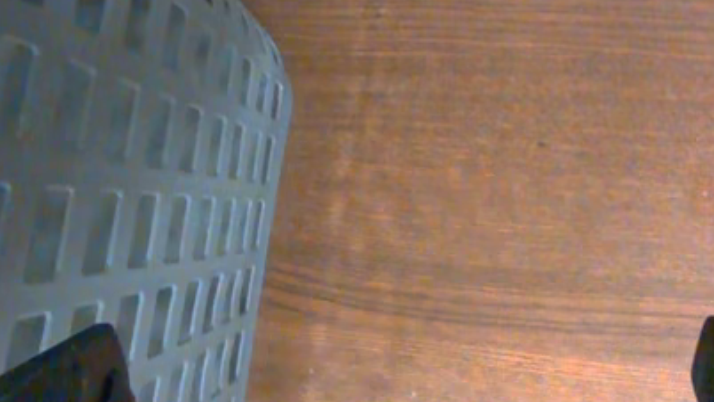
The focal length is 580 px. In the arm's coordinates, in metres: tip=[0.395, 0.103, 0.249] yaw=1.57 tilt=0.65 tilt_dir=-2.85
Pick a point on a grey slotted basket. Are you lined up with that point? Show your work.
Grey slotted basket: at (79, 191)
Going straight down, the gripper lands at: (504, 274)
Error right in the picture ~ -0.115 m
Error up in the picture ~ 0.032 m
Picture right, in the arm's axes = (cos(yaw), sin(yaw)) = (cos(1.57), sin(1.57)) = (0.001, 1.000)
Picture up, in the arm's axes = (-sin(yaw), cos(yaw)) = (-1.000, 0.001)
Move = error right * picture right + error up * picture up = -0.115 * (0.001, 1.000) + 0.032 * (-1.000, 0.001) = (-0.032, -0.115) m
Target = tip + move = (0.395, 0.103) + (-0.032, -0.115) = (0.363, -0.012) m
Length of the move = sqrt((-0.032)**2 + (-0.115)**2) = 0.119 m
Lined up (within 0.02 m)? 0.119 >= 0.02, so no
